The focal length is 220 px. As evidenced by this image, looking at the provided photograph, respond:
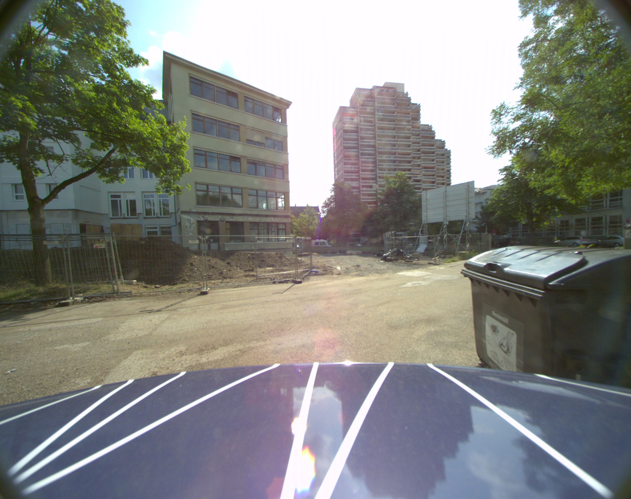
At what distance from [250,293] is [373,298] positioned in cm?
438

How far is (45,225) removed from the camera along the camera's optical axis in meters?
23.4

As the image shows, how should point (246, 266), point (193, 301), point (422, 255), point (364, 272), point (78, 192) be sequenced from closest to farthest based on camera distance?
point (193, 301) → point (364, 272) → point (246, 266) → point (422, 255) → point (78, 192)

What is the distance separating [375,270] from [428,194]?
14.0 meters

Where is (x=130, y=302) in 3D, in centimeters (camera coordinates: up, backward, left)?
(-159, -701, 591)

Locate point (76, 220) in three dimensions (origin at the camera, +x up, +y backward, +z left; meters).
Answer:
(3.36, -23.84, 25.89)

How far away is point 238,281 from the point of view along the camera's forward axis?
10.7 metres

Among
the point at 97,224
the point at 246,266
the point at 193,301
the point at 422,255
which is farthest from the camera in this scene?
the point at 97,224

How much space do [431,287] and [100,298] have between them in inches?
443

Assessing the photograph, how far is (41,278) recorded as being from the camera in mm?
7086

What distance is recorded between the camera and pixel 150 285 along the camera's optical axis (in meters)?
9.23

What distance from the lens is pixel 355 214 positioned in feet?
122

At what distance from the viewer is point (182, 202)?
23.4 meters

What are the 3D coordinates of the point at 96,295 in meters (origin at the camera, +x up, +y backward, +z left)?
(-1.37, -7.04, 7.01)

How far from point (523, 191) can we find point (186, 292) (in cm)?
4078

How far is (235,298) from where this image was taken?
736 cm

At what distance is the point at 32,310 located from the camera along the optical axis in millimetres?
6174

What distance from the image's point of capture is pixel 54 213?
77.2ft

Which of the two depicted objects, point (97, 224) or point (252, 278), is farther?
point (97, 224)

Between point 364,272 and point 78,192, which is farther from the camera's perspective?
point 78,192

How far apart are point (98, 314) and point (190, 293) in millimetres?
2216

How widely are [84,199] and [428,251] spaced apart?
37.2 meters

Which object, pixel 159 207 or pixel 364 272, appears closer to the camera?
pixel 364 272
